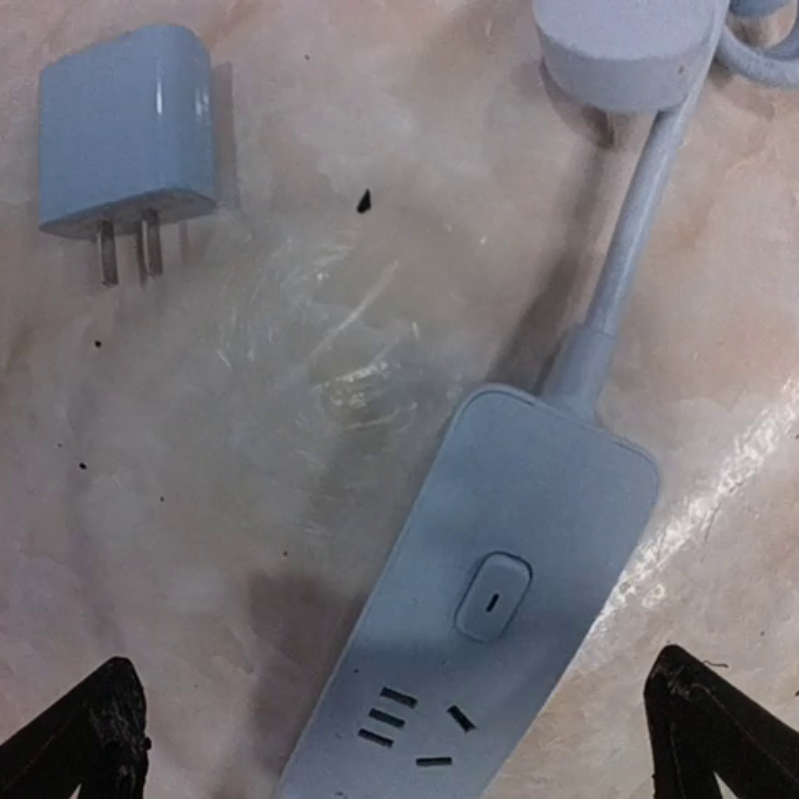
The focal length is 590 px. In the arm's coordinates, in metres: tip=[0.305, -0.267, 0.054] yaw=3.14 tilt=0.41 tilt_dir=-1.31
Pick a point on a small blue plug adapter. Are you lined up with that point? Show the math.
Small blue plug adapter: pixel (127, 142)
Spot straight below the gripper: (402, 648)
Gap right in the picture ≈ -0.056 m
Gap up in the picture ≈ 0.107 m
Picture right, in the arm's axes = (cos(yaw), sin(yaw)) = (cos(3.14), sin(3.14)) = (-1.000, 0.002)
Picture up, in the arm's axes = (-sin(yaw), cos(yaw)) = (-0.002, -1.000)
Move = gap right × picture right + gap up × picture up = -0.056 × (-1.000, 0.002) + 0.107 × (-0.002, -1.000) = (0.056, -0.107) m
Target = tip + move = (0.305, -0.267) + (0.056, -0.107) = (0.361, -0.374) m
Length of the move = √(0.056² + (-0.107)²) = 0.121 m
Lined up (within 0.02 m)? 0.121 ≥ 0.02, so no
